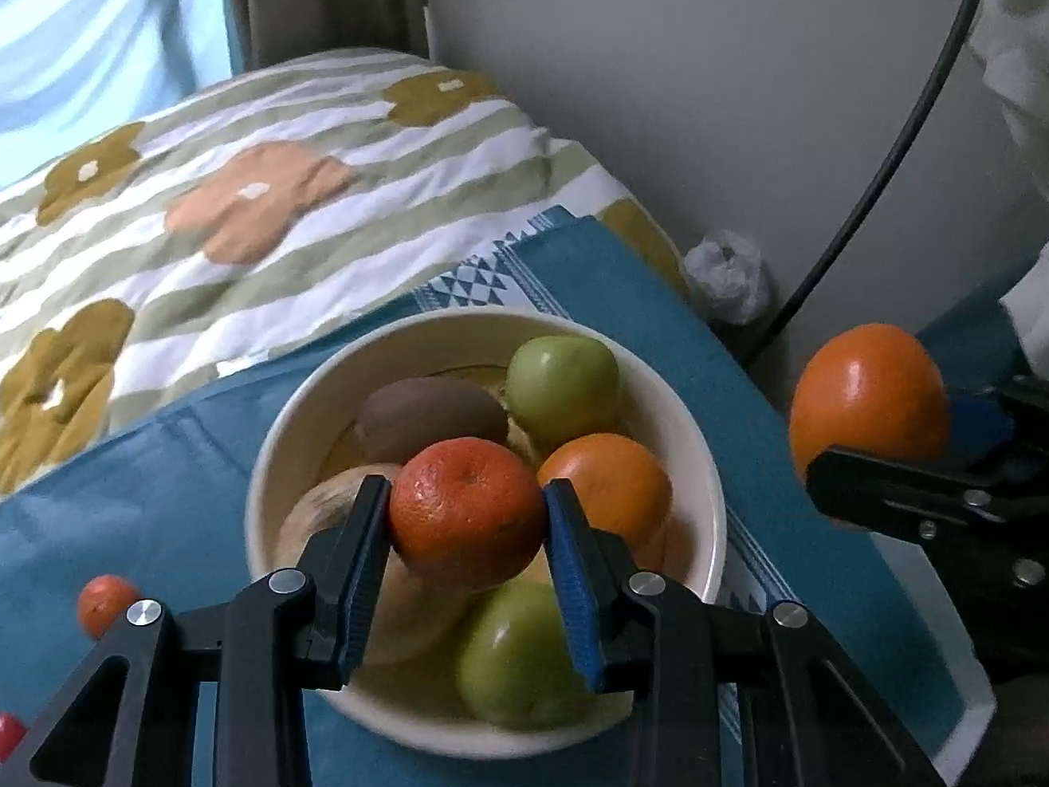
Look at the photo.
### Is the orange at pixel 465,505's center x pixel coordinate greater than the small red fruit at pixel 106,595's?
yes

### To move the small red fruit at pixel 106,595 toward the middle of the image, do I slide it left or right?
right

